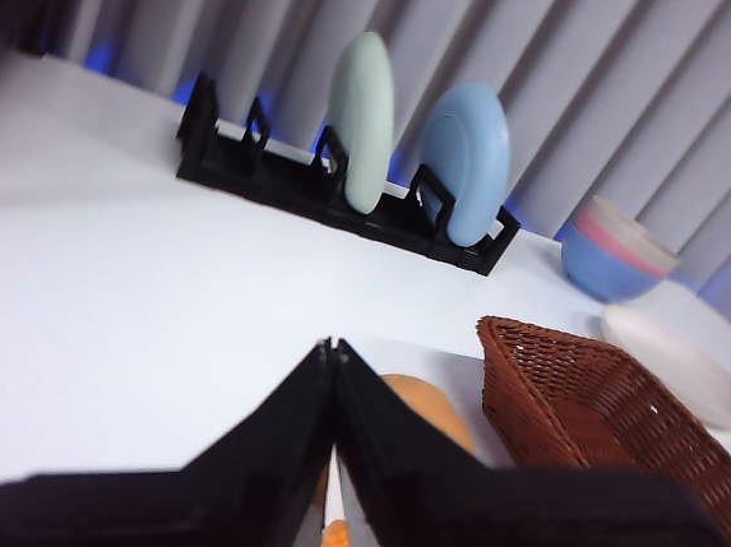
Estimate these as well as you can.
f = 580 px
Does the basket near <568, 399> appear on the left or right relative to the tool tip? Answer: right
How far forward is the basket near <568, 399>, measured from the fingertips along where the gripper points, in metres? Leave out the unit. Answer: 0.315
